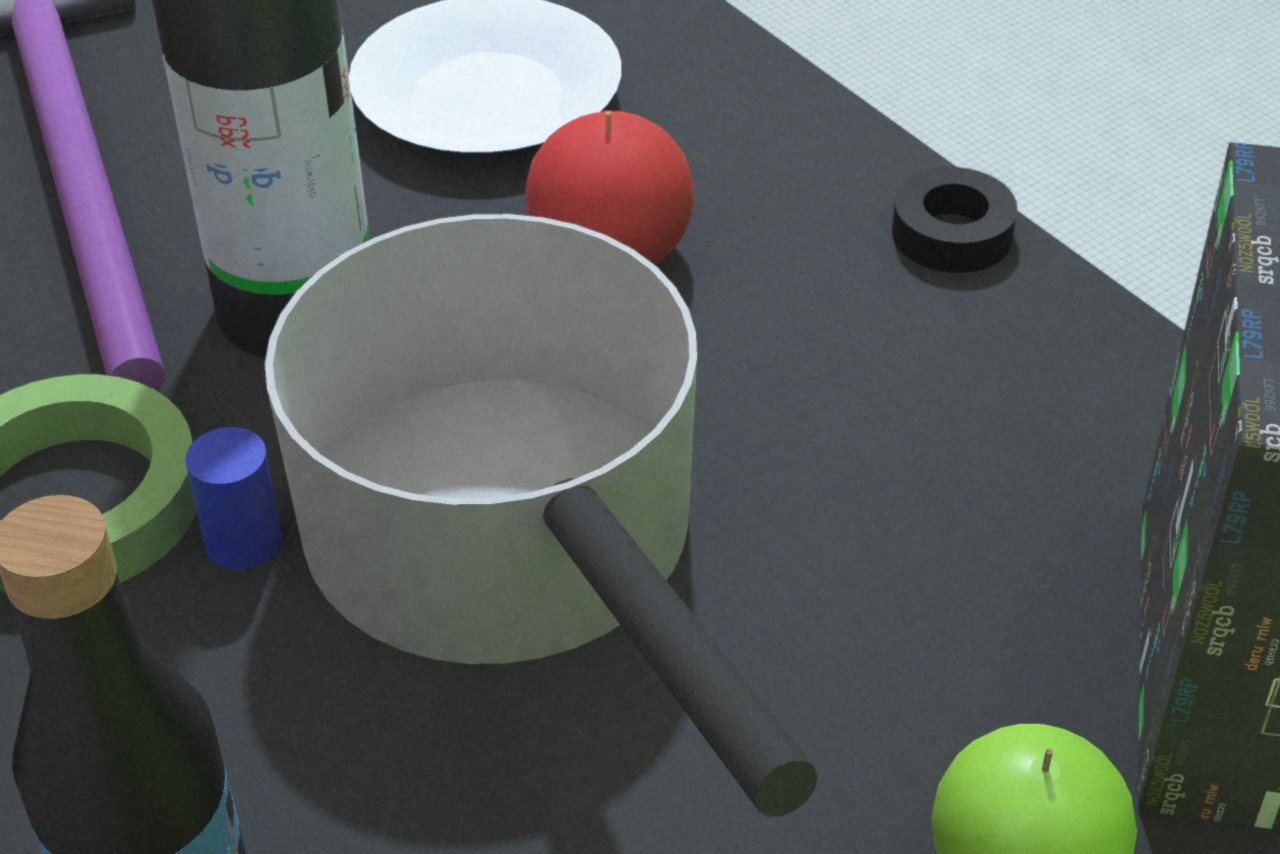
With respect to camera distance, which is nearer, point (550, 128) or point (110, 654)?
point (110, 654)

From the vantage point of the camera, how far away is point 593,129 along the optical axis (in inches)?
37.27

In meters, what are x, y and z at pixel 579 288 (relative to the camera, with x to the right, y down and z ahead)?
(-0.026, -0.060, 0.880)

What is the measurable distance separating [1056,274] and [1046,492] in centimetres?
14.7

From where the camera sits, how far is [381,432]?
903mm

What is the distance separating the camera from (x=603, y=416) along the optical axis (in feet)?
2.984

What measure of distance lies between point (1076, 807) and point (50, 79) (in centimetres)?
66.4

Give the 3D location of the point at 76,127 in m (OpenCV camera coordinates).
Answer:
(-0.285, -0.151, 1.033)

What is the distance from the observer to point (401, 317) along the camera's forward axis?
0.887 meters

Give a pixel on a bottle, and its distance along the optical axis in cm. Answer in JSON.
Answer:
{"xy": [104, 704], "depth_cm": 58.0}

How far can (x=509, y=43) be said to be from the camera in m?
1.115

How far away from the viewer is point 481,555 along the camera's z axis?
30.20 inches

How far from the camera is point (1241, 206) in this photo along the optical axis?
2.330ft

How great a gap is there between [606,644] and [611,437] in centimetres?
11.4

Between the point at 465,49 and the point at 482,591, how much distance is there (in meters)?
0.428

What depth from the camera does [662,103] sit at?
42.76 inches

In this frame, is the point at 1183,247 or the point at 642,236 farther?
the point at 1183,247

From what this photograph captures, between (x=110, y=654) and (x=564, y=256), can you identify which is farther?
(x=564, y=256)
